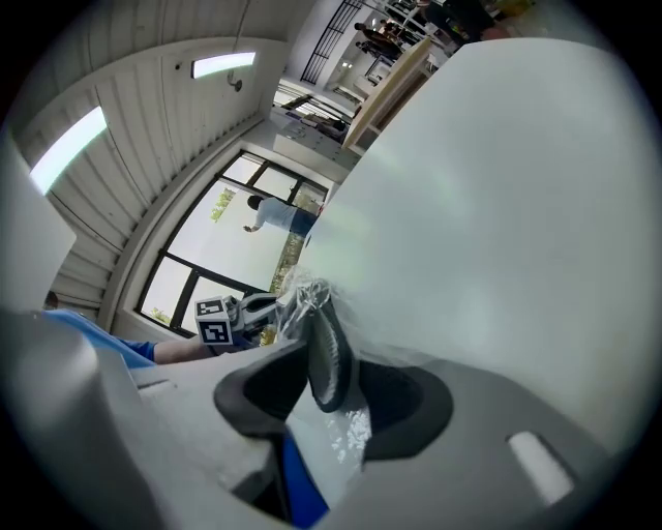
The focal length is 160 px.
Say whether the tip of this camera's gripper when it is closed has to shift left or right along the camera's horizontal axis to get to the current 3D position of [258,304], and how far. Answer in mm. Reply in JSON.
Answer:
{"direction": "left", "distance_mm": 165}

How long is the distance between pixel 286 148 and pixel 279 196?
0.993 metres

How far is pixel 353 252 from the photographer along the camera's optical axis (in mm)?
231

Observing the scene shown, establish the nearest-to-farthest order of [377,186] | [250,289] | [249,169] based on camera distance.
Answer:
[377,186]
[250,289]
[249,169]

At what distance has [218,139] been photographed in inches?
83.73

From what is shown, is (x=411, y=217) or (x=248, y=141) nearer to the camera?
(x=411, y=217)

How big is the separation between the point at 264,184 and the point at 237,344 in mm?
3315

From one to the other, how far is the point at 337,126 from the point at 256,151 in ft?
7.659

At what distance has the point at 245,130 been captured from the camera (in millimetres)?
2542

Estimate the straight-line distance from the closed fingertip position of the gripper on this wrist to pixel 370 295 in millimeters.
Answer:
74

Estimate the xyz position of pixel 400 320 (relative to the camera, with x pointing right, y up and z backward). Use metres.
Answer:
(0.054, -0.043, -0.114)

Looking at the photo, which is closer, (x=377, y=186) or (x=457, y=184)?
(x=457, y=184)

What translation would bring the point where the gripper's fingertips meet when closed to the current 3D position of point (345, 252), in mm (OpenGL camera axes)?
(29, 76, -148)

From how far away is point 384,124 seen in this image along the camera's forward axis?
2.543 metres

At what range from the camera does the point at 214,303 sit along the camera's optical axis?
263 mm

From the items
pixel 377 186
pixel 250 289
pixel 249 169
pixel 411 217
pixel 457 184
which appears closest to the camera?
pixel 457 184

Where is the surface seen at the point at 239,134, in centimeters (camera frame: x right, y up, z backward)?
(-196.0, 277.6, -239.6)

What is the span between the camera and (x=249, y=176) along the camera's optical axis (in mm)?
2732

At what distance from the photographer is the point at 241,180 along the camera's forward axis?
2620 millimetres

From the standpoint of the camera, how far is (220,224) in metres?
2.224

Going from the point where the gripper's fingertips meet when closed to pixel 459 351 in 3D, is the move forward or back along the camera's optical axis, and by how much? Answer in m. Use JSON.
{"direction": "back", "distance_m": 0.040}

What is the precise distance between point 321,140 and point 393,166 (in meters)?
3.669

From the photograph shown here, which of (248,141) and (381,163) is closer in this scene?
(381,163)

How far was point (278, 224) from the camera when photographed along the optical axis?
7.354ft

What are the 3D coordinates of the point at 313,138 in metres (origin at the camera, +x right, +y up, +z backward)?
(-0.397, 2.696, -2.734)

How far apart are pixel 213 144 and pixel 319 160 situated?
6.918ft

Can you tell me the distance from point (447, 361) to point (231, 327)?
1.072 ft
